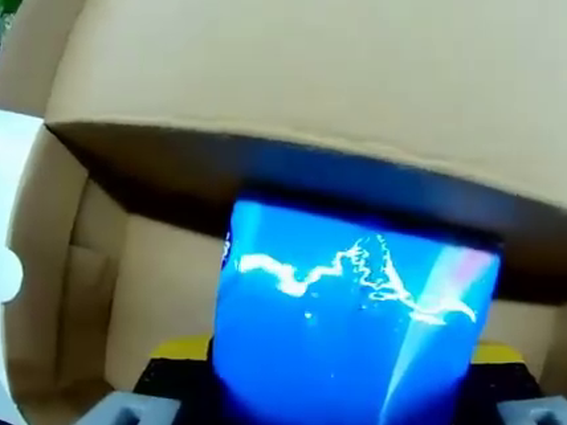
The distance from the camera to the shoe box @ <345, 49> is 5.4 centimeters.
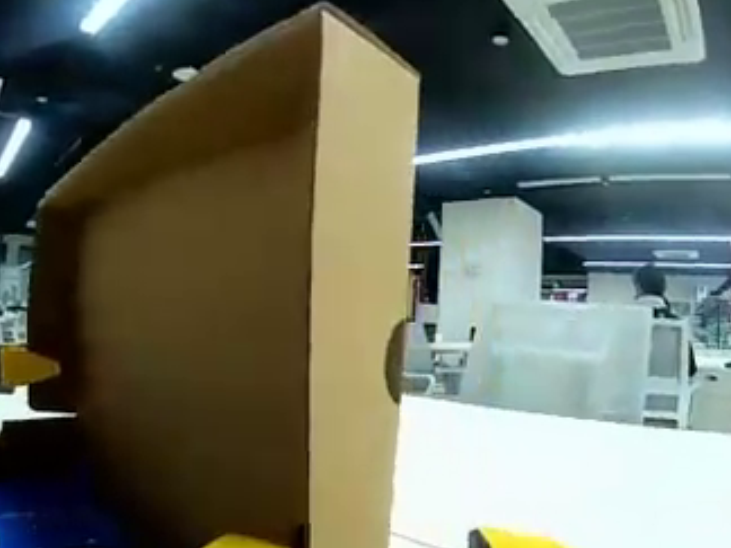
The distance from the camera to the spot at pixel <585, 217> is 537.1 centimeters.
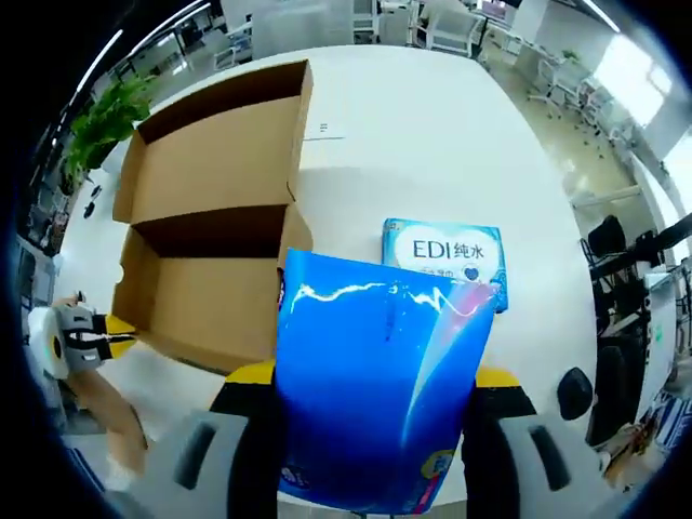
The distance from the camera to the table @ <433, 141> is 33.5 centimeters.
